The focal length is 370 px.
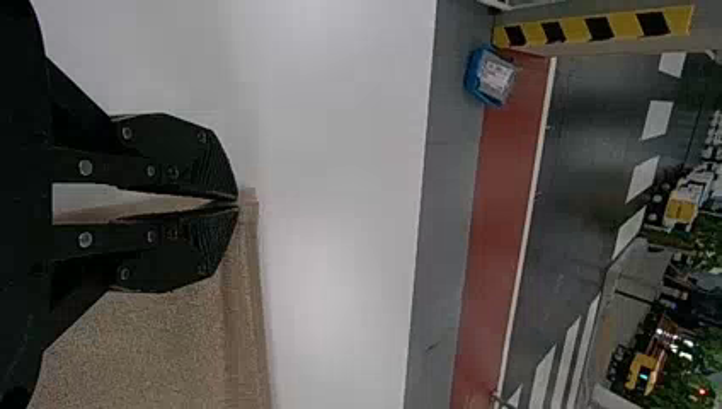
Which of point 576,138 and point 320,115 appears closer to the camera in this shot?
point 320,115

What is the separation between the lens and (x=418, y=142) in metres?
0.402

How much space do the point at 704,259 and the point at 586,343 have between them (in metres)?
3.186

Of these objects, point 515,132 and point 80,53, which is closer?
point 80,53

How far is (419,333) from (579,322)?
13.549ft

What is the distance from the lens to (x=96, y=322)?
0.201m

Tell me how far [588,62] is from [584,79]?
13.9 cm

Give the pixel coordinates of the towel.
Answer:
(145,350)

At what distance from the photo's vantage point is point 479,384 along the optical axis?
2.927 metres

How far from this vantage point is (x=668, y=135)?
705.0 centimetres

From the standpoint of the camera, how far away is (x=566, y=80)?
9.270 ft

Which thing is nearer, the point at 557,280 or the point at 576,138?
the point at 576,138

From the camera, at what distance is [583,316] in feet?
16.855

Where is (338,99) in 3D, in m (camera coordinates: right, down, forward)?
(-0.020, -0.088, 0.316)

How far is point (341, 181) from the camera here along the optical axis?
0.339m

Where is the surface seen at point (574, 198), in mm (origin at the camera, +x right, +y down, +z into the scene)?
(2127, -45, 3650)

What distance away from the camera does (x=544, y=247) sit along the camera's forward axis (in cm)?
331.2

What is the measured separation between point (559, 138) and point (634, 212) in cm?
455.8
